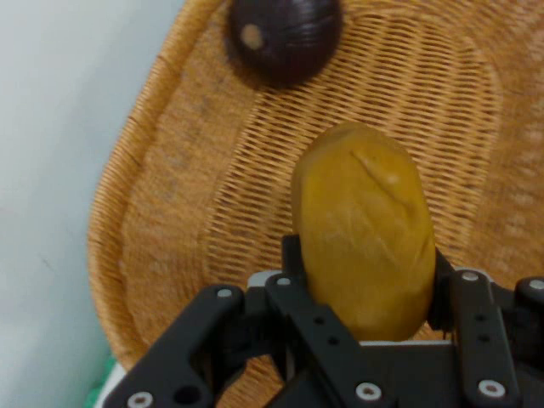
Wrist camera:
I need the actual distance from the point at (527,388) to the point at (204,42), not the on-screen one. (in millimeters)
319 mm or so.
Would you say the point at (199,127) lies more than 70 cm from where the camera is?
no
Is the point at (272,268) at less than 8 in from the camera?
no
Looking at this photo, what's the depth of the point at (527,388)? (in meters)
Roughly 0.100 m.
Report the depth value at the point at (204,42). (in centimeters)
The depth is 36.4 cm.
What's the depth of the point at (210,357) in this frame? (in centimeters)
Roughly 12.6 cm from the viewpoint.
